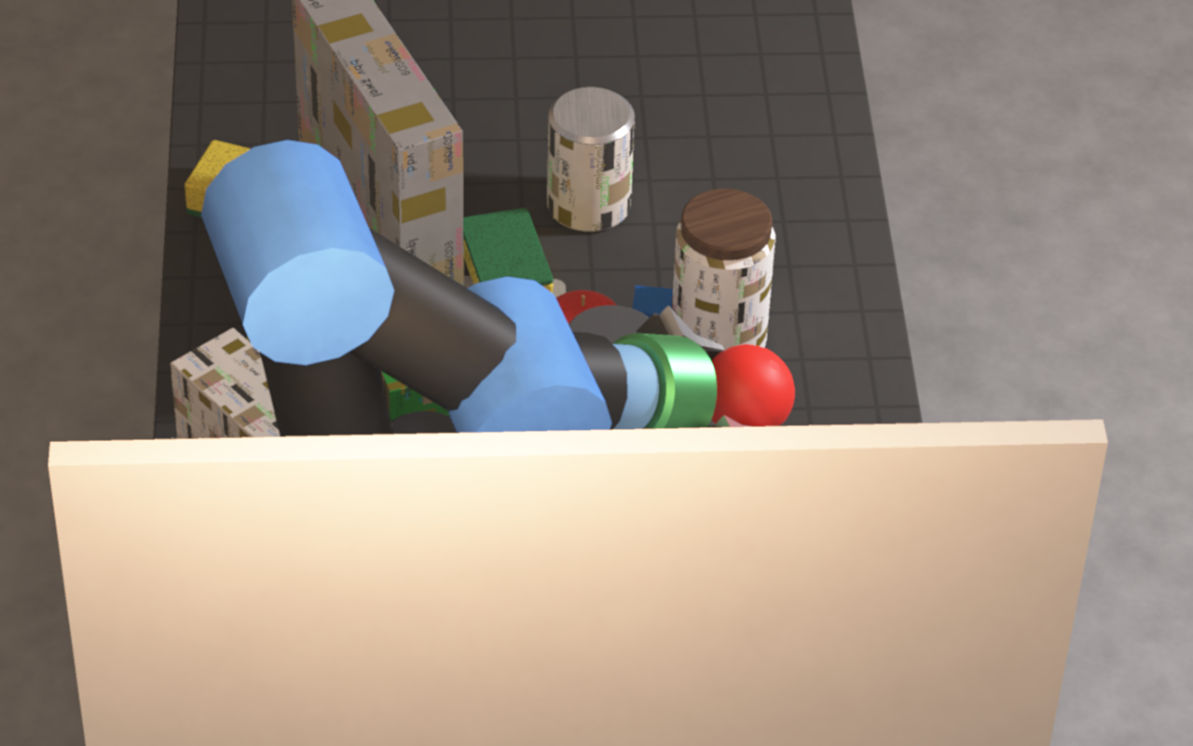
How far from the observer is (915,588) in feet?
7.17

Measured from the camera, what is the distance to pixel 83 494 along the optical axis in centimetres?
208.1

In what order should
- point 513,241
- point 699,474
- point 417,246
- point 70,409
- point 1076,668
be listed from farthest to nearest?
point 70,409, point 1076,668, point 513,241, point 417,246, point 699,474

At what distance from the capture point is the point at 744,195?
9.100 feet

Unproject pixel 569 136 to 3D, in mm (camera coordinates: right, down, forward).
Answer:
(-24, -202, 2872)

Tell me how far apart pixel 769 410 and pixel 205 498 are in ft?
1.62

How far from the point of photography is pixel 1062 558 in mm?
2173

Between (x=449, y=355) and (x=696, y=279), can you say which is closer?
(x=449, y=355)

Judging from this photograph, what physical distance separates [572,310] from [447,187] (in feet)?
0.56

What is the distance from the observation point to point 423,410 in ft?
8.92

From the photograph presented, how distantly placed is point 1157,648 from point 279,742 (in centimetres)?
146.0

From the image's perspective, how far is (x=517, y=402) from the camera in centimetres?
221.7

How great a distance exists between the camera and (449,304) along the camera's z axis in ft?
7.28

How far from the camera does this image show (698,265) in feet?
9.01

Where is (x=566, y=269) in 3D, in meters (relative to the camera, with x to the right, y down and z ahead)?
(-0.026, -0.090, 2.912)

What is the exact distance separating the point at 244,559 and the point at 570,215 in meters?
0.86

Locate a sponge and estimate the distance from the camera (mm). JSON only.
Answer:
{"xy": [504, 248], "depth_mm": 2887}

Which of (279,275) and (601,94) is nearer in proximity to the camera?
(279,275)

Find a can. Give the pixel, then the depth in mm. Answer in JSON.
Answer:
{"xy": [590, 158], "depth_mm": 2880}
